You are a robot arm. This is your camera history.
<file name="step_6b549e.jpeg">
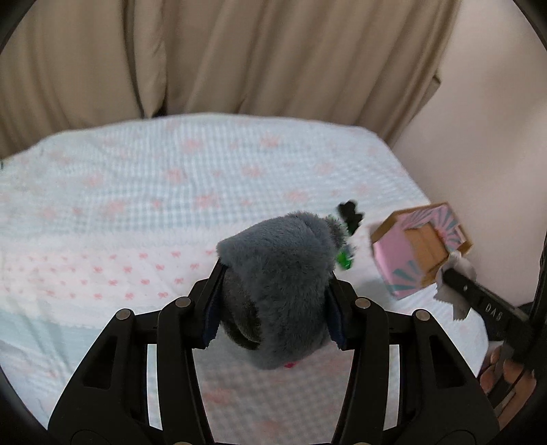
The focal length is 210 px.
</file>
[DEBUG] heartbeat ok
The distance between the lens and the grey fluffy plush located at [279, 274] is 86 mm.
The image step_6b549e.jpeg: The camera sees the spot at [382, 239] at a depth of 417 mm.
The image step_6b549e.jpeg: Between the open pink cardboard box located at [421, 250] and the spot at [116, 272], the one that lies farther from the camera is the open pink cardboard box located at [421, 250].
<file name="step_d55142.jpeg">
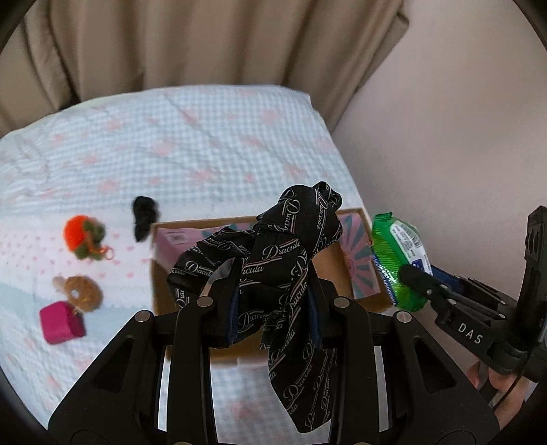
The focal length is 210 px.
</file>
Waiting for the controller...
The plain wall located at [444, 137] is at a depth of 361 mm.
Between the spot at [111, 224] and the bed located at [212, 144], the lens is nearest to the spot at [111, 224].
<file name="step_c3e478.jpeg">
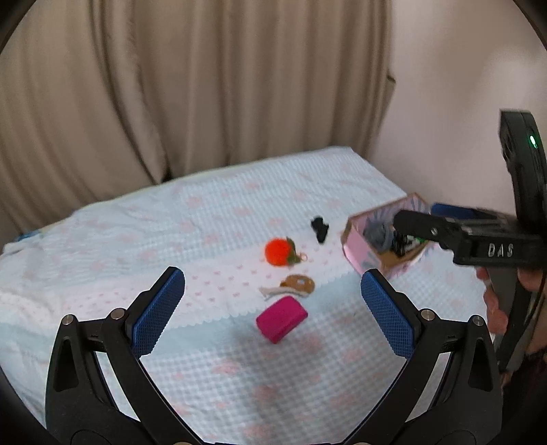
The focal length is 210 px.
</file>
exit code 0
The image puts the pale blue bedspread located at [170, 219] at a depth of 641 mm.
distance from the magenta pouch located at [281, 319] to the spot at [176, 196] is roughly 554 mm
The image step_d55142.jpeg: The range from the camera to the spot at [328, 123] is 749 mm.
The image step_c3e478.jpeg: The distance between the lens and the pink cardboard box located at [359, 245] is 498 mm.
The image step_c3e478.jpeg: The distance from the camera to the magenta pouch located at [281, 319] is 393 mm.
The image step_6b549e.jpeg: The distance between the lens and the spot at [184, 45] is 396 mm.
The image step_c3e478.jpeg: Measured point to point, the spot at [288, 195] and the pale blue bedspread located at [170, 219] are 405 mm apart.
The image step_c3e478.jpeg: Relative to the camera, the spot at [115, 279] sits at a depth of 459 mm.
